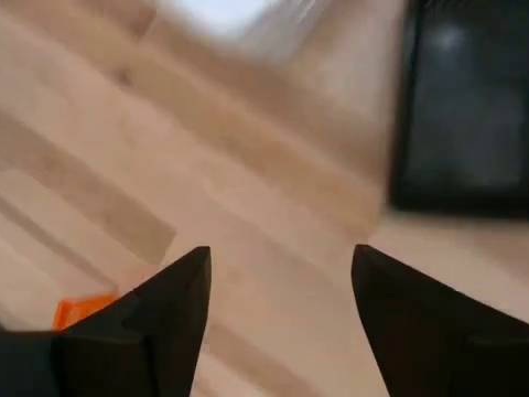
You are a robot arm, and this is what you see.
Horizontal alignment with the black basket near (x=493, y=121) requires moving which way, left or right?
Pretty sure it's right.
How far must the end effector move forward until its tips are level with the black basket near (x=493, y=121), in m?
Estimated 0.158 m.
